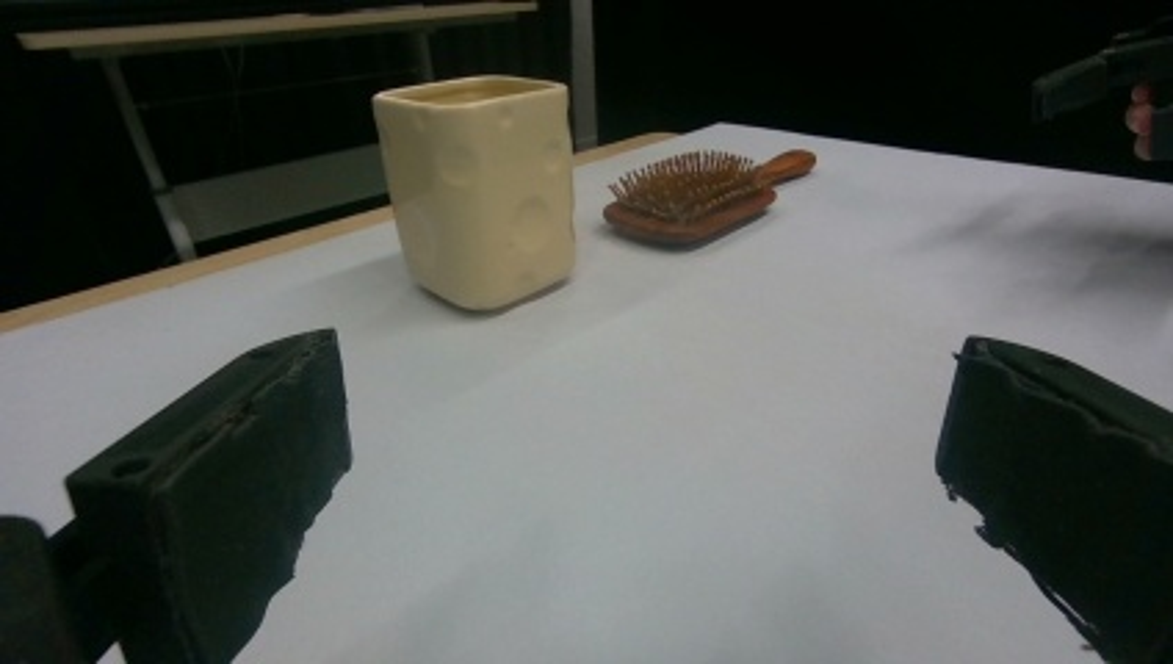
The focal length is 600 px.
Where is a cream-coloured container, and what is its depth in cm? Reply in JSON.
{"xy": [474, 131], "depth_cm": 27.9}
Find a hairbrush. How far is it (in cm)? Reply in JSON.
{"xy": [701, 192], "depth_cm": 42.2}
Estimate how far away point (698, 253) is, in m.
0.394
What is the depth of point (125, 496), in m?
0.055
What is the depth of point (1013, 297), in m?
0.323
